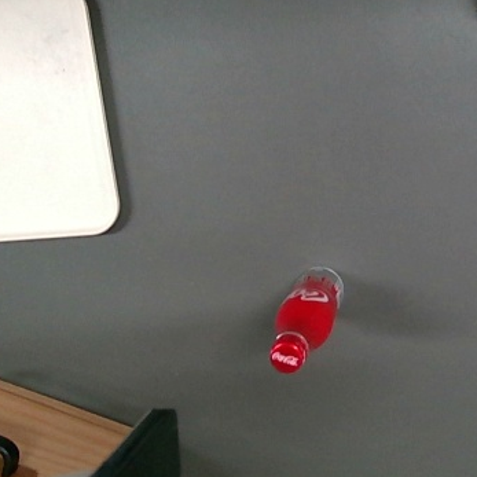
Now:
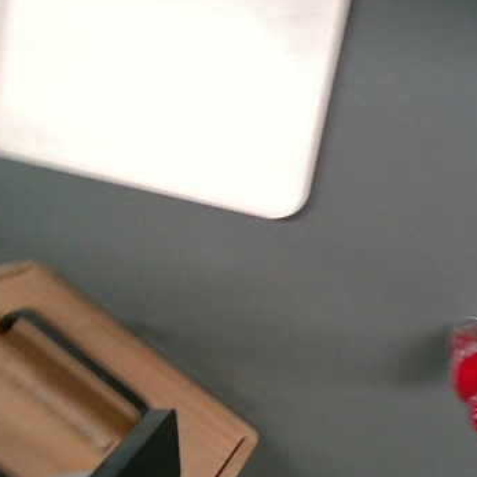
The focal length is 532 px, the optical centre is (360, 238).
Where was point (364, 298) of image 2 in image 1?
[209, 282]
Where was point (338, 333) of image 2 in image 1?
[198, 322]
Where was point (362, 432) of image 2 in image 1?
[253, 407]
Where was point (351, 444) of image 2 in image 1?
[247, 422]
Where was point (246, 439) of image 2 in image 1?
hidden
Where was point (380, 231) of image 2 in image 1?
[199, 214]
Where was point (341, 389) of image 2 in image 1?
[220, 373]
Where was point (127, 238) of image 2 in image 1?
out of view
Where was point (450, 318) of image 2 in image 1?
[292, 275]
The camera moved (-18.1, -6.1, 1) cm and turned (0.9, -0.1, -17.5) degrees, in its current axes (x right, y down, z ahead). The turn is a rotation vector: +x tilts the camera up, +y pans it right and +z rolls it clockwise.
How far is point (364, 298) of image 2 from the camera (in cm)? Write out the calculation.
Match in image 1: (209, 282)
Lens distortion: small
With the camera's turn undone = (209, 282) rotated by (-0.9, 0.1, 17.5) degrees = (202, 243)
Shift in x = 202 - 364 = -162 px
Pixels from centre = 202 - 360 = -158 px
Depth = (focal length · move right - pixels from centre · move ahead) / shift = (532 · (-18.1) - (-158) · 1) / (-162) = (-9629.2 - (-158)) / (-162) = -9471.2 / (-162) = 58.5 cm
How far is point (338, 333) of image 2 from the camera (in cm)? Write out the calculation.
Match in image 1: (198, 322)
Lens distortion: small
With the camera's turn undone = (198, 322) rotated by (-0.9, 0.1, 17.5) degrees = (180, 278)
Shift in x = 180 - 338 = -158 px
Pixels from centre = 180 - 360 = -180 px
Depth = (focal length · move right - pixels from centre · move ahead) / shift = (532 · (-18.1) - (-180) · 1) / (-158) = (-9629.2 - (-180)) / (-158) = -9449.2 / (-158) = 59.8 cm
